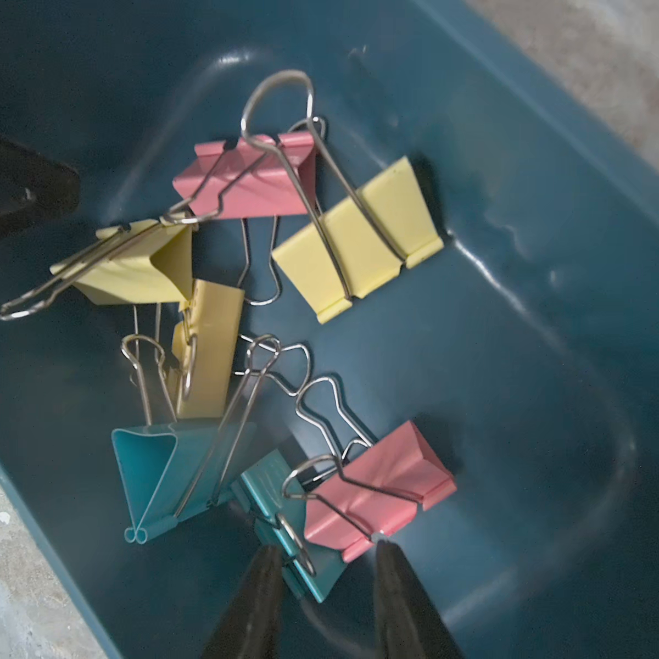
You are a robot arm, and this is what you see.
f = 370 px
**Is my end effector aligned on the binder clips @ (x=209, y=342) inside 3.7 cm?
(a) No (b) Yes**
a

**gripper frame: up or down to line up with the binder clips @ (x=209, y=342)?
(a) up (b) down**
a

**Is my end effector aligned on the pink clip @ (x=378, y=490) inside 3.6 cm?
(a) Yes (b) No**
a

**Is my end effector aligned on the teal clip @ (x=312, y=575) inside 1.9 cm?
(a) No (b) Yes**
a

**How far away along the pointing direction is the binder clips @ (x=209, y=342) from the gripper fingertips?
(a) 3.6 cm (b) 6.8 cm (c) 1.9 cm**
b

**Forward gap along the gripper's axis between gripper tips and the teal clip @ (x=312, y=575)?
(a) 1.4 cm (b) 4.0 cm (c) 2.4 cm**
c

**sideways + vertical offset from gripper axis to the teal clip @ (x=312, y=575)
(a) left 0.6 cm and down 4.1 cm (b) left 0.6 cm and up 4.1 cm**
a

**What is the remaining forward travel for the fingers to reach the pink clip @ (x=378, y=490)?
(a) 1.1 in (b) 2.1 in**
a

